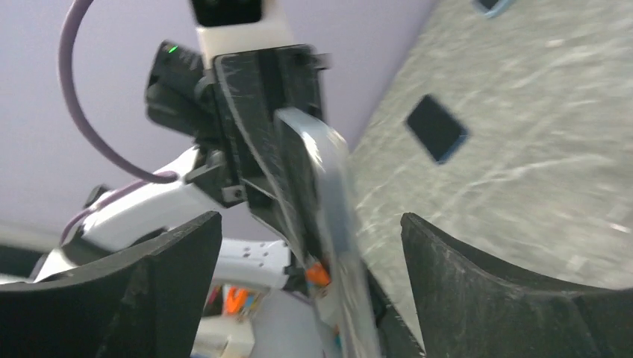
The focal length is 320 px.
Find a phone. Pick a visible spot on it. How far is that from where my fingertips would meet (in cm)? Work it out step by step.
Where the fingertips would meet: at (309, 218), depth: about 14.9 cm
Phone: at (440, 133), depth: about 53.4 cm
Forward = object depth - fingertip depth = 53.4 - 14.9 = 38.5 cm
Right of the fingertips: about 20.1 cm
Down from the fingertips: about -9.1 cm
Straight-line distance = sqrt(forward^2 + right^2 + down^2) = sqrt(38.5^2 + 20.1^2 + (-9.1)^2) = 44.4 cm
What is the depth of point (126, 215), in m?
0.36
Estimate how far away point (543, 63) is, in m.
0.43
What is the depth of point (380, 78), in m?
0.76
